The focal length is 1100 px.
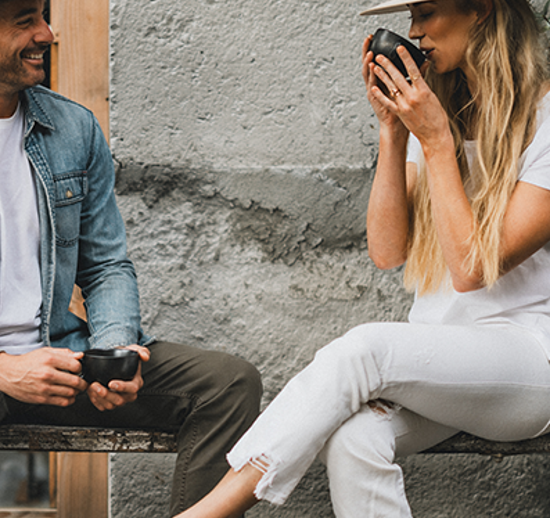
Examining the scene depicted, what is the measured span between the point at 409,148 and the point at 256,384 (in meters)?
0.77

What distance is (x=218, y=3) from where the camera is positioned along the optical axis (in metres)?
3.18

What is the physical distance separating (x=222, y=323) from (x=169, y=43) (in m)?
0.83

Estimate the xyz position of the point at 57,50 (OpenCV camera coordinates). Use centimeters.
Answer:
(-65, -62, 329)

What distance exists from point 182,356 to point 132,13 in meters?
1.04

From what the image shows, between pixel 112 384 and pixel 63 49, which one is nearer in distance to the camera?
pixel 112 384

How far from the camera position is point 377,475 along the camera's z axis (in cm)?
246

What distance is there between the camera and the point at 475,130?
2819mm

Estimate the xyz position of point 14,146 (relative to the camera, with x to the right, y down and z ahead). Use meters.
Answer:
(-0.67, -0.29, 2.82)

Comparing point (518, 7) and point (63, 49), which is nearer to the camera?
point (518, 7)

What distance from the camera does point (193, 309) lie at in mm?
3200

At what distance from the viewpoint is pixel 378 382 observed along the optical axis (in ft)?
8.07

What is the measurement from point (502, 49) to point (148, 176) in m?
1.07

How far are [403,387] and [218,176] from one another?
1.00 metres

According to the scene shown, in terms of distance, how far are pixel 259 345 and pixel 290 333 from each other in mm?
96

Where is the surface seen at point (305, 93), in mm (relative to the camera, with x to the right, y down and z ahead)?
(88, -480, 3193)

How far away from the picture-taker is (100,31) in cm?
325

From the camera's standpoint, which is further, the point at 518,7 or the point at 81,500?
the point at 81,500

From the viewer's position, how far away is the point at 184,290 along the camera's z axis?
3192 millimetres

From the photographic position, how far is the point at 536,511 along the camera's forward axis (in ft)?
10.5

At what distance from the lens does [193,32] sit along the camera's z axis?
10.4ft
